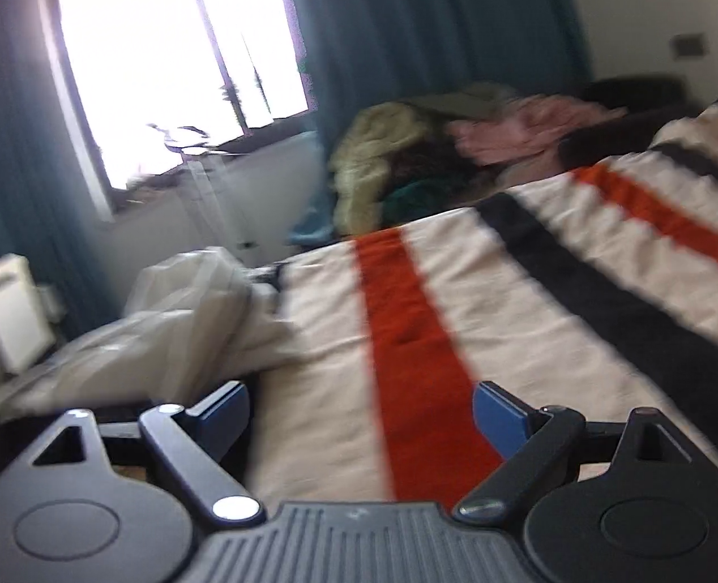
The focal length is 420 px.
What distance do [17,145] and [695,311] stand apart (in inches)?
93.49

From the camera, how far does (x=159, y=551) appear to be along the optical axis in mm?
44

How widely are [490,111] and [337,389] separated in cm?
134.4

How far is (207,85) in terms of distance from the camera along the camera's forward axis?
1.724 m

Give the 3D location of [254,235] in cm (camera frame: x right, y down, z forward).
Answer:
(-45.9, -24.5, 180.7)

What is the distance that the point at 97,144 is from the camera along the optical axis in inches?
67.66

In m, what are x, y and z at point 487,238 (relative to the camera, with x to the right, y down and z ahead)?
(0.187, -0.078, 0.593)

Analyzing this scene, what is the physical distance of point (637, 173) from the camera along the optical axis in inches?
23.55

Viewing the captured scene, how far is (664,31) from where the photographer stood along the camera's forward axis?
3.529ft

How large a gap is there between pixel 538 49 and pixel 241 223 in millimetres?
1596

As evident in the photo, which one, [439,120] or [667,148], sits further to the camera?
[439,120]

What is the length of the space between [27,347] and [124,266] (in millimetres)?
711

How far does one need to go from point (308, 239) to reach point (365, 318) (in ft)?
3.573

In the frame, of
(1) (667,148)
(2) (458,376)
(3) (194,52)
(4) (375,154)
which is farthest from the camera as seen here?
(3) (194,52)

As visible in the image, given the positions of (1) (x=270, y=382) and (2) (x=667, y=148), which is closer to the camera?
(1) (x=270, y=382)

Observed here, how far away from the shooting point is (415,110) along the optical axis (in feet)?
4.980

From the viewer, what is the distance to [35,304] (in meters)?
1.291

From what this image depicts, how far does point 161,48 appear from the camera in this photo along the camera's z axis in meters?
1.624

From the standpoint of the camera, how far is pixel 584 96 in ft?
5.516

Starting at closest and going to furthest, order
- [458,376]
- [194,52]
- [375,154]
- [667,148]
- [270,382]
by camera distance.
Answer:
1. [458,376]
2. [270,382]
3. [667,148]
4. [375,154]
5. [194,52]

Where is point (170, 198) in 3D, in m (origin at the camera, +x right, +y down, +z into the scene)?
(-0.859, -0.420, 1.754)

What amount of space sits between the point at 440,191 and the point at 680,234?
36.60 inches

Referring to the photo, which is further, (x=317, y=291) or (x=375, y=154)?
(x=375, y=154)
